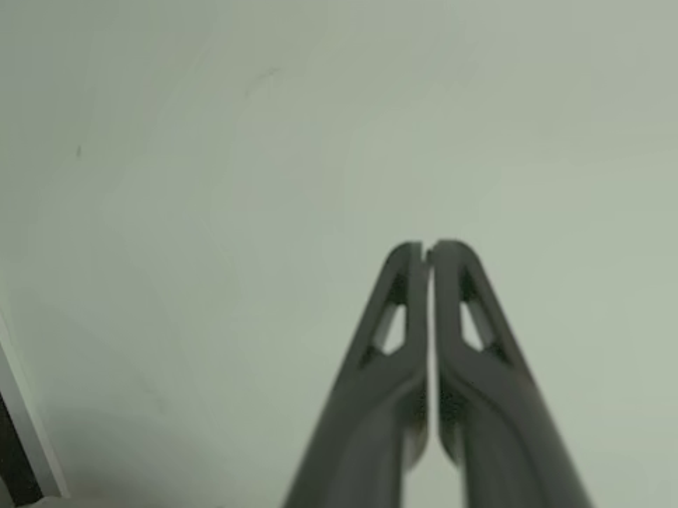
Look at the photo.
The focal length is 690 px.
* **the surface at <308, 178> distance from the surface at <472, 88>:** 17 cm.
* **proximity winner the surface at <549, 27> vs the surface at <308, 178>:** The surface at <549, 27>.
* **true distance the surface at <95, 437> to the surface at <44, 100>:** 42 cm.
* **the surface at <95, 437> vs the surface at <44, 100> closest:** The surface at <44, 100>.
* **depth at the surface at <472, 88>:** 56 cm.
